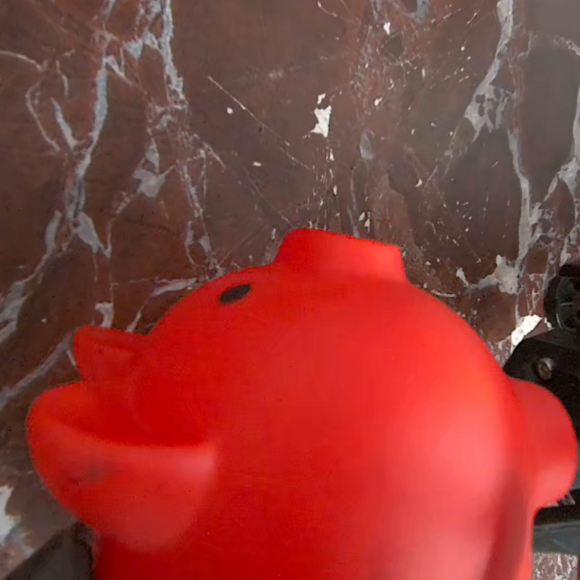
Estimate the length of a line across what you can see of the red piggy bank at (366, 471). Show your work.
Physical span ≈ 10.4 cm
Edge pixels: (38, 471), (573, 471)
Span in pixels = 573 − 38 = 535 px
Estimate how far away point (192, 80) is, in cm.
15.9
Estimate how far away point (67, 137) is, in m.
0.139
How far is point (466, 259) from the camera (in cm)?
23.8
